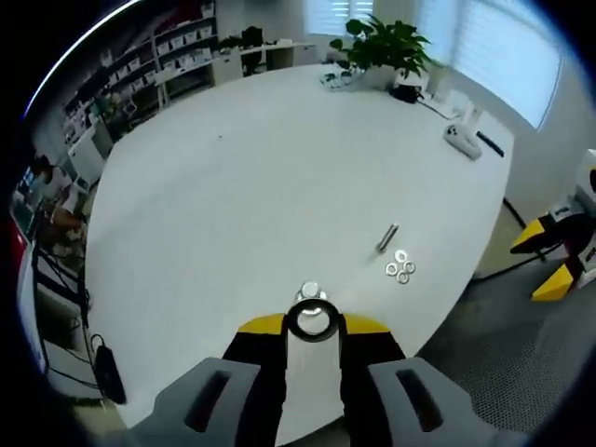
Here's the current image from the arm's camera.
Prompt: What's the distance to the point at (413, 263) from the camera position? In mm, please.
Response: 261

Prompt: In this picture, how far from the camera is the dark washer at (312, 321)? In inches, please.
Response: 8.7

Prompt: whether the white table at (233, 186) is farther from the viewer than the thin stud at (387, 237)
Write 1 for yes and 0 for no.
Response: 1

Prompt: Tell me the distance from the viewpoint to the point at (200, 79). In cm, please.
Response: 296.0

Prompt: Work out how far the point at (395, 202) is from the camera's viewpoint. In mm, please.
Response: 322

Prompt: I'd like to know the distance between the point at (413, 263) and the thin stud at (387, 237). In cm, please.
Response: 6.9

